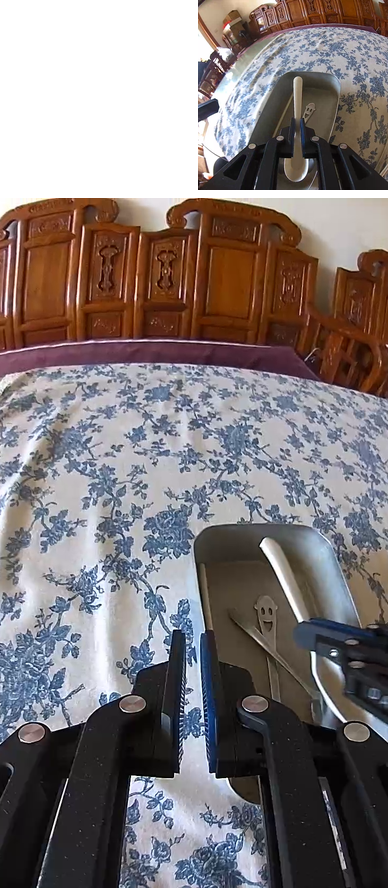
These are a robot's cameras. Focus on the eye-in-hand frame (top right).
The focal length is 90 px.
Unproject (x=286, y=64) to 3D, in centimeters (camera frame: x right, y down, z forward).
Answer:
(-2.3, -10.8, 30.3)

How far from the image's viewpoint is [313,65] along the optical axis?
0.25 meters

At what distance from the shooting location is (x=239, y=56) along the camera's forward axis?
126.2cm

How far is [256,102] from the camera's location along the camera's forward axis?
253 mm

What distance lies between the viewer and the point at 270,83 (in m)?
0.27

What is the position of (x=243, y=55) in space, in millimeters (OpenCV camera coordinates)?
(-445, -358, 668)

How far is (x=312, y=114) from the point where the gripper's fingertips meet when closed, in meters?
0.06

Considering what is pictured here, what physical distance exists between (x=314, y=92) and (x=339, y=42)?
10.62 inches

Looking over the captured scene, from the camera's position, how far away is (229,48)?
1315 millimetres

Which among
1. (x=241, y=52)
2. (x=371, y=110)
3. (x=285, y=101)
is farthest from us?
(x=241, y=52)

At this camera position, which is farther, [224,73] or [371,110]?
[224,73]

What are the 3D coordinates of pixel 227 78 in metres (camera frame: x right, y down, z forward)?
(-0.481, -0.126, 0.524)

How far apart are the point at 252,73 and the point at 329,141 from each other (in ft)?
1.25

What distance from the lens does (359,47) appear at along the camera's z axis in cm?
23.5

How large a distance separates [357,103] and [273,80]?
23.8 centimetres

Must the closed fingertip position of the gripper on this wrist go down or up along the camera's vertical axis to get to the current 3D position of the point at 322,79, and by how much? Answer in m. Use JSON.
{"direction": "up", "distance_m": 0.072}

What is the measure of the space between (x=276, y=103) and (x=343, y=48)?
0.29 metres

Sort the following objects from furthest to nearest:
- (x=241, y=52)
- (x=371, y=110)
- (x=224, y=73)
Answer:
1. (x=241, y=52)
2. (x=224, y=73)
3. (x=371, y=110)

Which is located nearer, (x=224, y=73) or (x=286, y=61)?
(x=286, y=61)

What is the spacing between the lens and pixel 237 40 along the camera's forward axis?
1.26 metres

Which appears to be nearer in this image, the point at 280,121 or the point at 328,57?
the point at 280,121

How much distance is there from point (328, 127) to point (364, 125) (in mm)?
72

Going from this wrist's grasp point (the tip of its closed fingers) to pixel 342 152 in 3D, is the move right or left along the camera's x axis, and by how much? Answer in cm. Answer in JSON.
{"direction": "right", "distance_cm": 3.3}

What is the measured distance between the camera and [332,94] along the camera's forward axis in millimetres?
178

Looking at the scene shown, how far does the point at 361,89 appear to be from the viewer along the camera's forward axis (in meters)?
0.16

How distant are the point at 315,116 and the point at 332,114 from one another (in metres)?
0.03

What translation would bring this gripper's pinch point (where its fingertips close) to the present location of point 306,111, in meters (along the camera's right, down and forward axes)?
(0.020, -0.008, 0.052)
